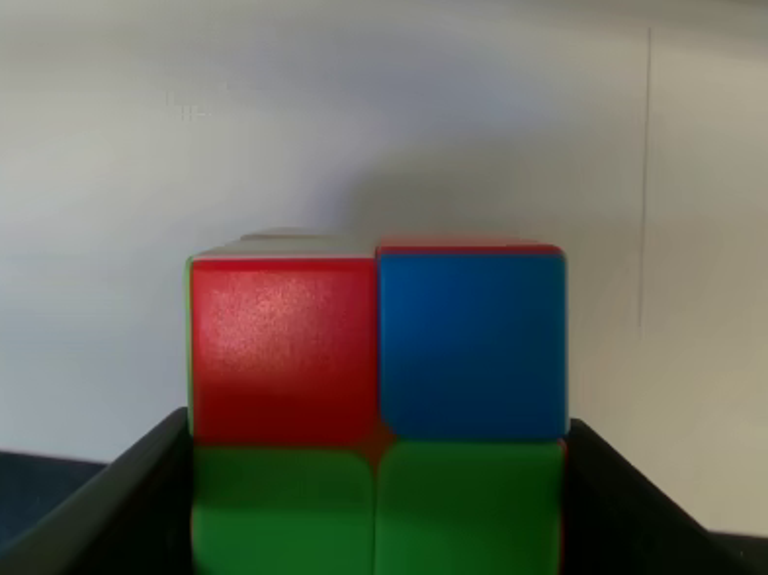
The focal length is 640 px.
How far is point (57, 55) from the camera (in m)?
0.207
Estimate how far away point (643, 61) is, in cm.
23.0
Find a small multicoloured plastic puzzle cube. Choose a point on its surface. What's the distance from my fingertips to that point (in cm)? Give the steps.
Where the fingertips would meet: pixel (384, 419), depth ≈ 9.8 cm
Small multicoloured plastic puzzle cube: pixel (378, 351), depth ≈ 8.3 cm
Ahead = object depth − fingertip depth = 8.3 − 9.8 = -1.5 cm
Right of the fingertips ≈ -0.1 cm
Down from the fingertips ≈ -1.3 cm
Total distance = √(ahead² + right² + down²) = √((-1.5)² + (-0.1)² + (-1.3)²) = 2.0 cm
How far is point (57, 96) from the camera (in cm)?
20.4
